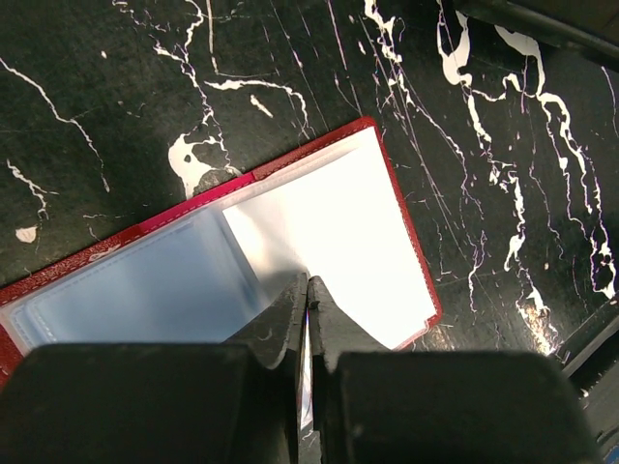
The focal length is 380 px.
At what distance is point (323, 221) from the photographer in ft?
0.521

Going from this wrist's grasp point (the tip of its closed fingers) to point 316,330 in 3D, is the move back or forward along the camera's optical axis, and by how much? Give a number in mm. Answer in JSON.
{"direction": "back", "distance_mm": 59}

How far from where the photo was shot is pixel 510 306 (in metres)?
0.209

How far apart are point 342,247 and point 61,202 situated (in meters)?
0.106

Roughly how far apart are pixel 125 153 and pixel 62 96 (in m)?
0.025

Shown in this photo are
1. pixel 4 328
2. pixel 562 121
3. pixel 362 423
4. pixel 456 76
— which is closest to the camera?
pixel 362 423

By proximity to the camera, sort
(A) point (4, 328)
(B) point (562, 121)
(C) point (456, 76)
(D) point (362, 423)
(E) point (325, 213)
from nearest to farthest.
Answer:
(D) point (362, 423), (A) point (4, 328), (E) point (325, 213), (C) point (456, 76), (B) point (562, 121)

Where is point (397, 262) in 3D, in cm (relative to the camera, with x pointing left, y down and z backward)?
(-4.1, 1.3, -17.6)

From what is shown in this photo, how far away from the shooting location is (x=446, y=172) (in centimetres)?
18.2

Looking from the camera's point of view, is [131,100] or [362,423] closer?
[362,423]

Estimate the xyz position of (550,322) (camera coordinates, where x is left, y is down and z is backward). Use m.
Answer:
(-0.144, 0.052, -0.224)

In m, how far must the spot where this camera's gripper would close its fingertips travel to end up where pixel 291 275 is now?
0.010

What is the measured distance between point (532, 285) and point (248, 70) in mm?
191

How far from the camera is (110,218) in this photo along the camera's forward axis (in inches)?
5.09

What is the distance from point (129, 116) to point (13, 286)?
2.64 inches

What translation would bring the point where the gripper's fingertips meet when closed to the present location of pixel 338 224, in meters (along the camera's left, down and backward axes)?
(-0.014, -0.024, -0.013)

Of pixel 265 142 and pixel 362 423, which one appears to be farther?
pixel 265 142

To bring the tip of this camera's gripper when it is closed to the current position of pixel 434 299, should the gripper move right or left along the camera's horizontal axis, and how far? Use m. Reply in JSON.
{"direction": "right", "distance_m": 0.064}

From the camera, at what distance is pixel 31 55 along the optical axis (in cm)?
11.6

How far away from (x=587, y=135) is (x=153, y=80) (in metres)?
0.235

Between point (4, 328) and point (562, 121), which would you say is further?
point (562, 121)

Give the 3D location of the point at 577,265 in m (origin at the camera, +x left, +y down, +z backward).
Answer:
(-0.163, 0.018, -0.228)

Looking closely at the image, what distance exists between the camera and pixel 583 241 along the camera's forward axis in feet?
0.746

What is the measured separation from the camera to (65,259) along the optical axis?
4.93 inches

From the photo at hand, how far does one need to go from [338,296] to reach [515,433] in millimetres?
138

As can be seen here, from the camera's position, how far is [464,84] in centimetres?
18.1

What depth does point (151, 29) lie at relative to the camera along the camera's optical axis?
0.128 meters
